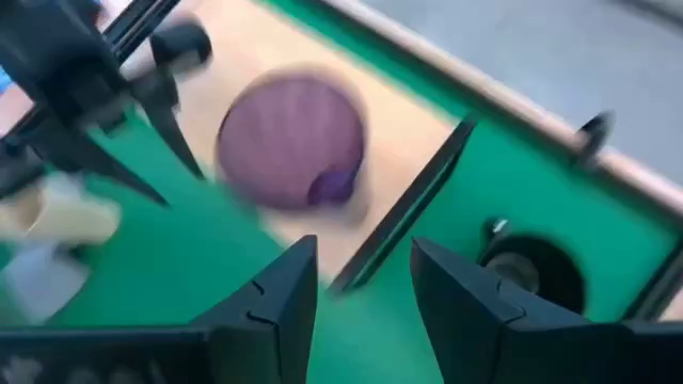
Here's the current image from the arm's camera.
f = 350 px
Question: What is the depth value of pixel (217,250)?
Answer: 0.52 meters.

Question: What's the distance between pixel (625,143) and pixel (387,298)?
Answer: 1.20 meters.

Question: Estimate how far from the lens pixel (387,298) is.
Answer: 0.45 meters.

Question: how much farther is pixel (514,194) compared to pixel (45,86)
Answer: 0.24 meters.

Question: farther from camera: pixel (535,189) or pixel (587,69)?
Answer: Pixel (587,69).

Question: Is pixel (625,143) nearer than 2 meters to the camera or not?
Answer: Yep.

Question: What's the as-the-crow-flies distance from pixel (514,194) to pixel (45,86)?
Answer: 0.49 meters.

